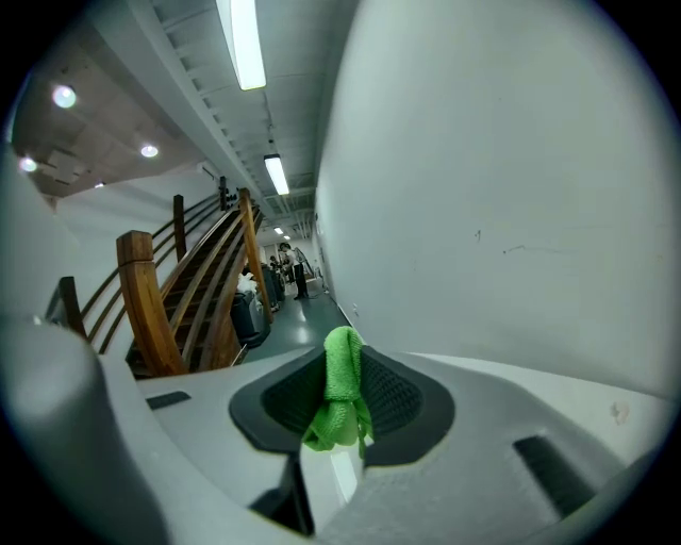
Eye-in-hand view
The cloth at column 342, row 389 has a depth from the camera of 3.5 in.
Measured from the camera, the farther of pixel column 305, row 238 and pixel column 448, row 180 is pixel column 305, row 238.
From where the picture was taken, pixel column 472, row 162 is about 9.3 in away.
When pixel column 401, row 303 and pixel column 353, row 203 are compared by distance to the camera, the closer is pixel column 401, row 303.
